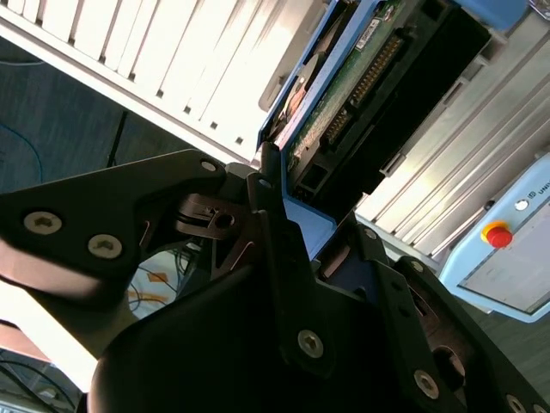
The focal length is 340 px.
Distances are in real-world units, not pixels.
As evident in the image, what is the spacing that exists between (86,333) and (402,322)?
2.81 inches

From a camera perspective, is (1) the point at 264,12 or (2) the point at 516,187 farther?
(2) the point at 516,187

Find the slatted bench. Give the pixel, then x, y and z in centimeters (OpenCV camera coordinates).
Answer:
(155,51), at (-14.8, -19.0, 42.0)

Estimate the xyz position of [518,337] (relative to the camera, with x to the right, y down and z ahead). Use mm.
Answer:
(1292, 705, 1780)

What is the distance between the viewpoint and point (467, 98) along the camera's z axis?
426mm

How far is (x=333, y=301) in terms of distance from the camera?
0.292ft

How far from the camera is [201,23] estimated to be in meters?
0.402

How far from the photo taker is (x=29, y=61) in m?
1.235

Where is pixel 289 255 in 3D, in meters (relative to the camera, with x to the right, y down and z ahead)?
(0.004, 0.013, 0.088)

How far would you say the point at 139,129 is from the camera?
1.342 metres

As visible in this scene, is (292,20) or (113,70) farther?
(113,70)

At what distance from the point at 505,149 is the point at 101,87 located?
21.47 inches

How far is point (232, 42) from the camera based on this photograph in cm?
41.0

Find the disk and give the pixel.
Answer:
(352, 90)

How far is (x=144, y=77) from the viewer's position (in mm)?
436

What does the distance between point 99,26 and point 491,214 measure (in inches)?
22.11

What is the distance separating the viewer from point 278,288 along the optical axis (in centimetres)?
7.7

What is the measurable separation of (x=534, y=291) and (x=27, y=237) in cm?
67.6

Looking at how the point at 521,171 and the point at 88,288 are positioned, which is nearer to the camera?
the point at 88,288
